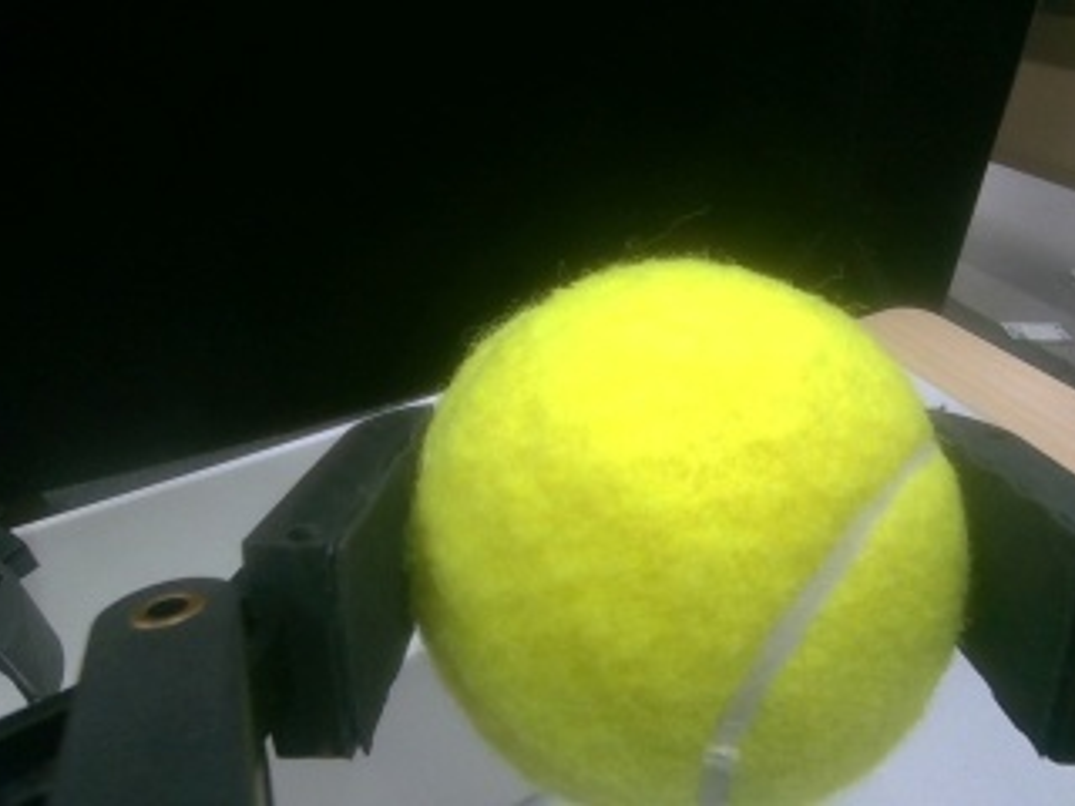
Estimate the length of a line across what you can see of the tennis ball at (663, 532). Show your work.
Physical size ≈ 5.9 cm
Opposite edges: (411, 532), (962, 532)
Apparent size = 962 − 411 = 551 px
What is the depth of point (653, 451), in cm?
6.4
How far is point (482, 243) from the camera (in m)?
1.16
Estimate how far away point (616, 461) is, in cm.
6.4
